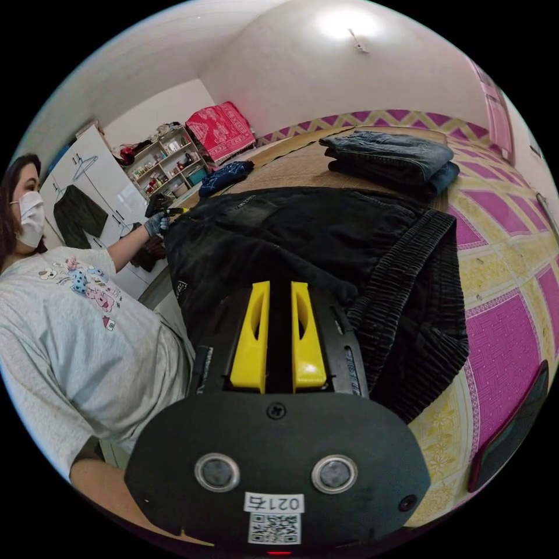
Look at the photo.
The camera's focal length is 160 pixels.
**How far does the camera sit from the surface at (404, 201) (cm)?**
~24.7 cm

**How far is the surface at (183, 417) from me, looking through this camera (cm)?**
~3.9 cm

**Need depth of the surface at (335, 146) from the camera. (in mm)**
~411 mm

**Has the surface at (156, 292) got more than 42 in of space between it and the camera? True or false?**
True

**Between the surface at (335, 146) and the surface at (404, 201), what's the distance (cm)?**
~33.6 cm

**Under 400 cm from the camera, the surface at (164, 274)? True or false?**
True

